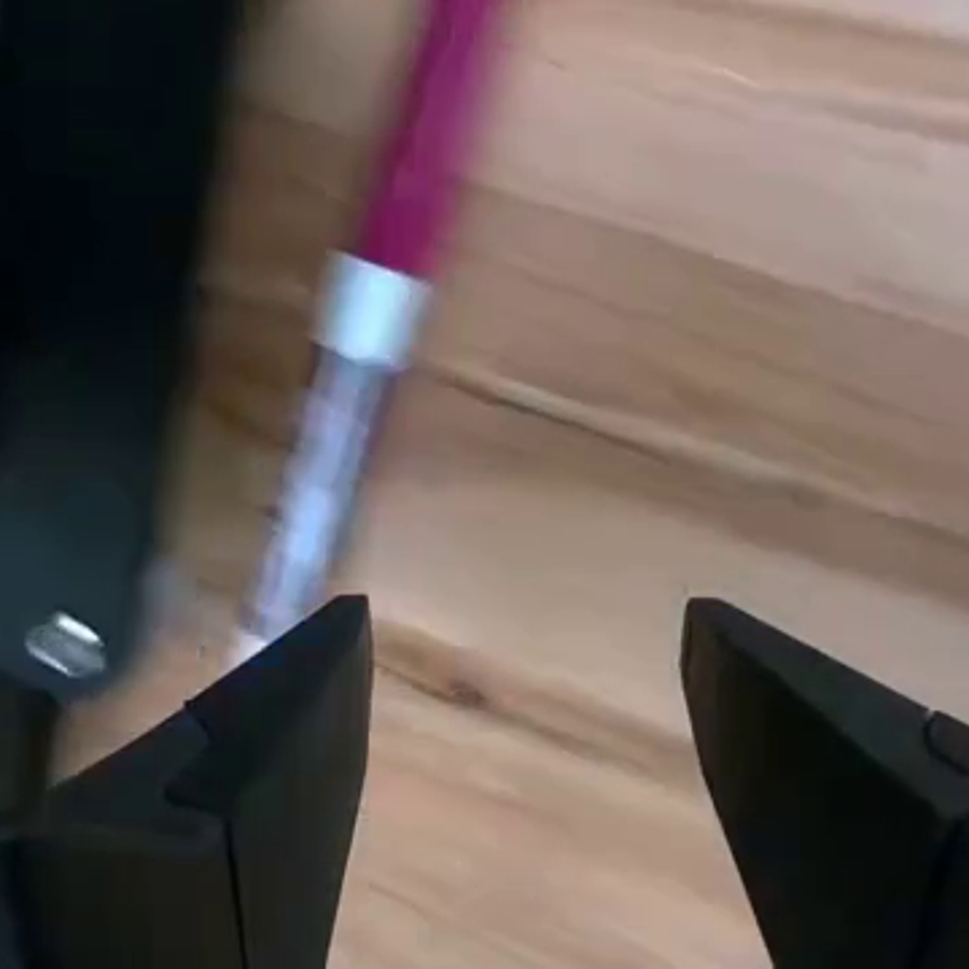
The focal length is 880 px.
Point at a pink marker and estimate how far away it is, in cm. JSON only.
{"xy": [380, 273], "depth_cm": 12.1}
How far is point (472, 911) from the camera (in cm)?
15.2
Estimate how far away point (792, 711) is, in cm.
7.7
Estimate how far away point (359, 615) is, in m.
0.10
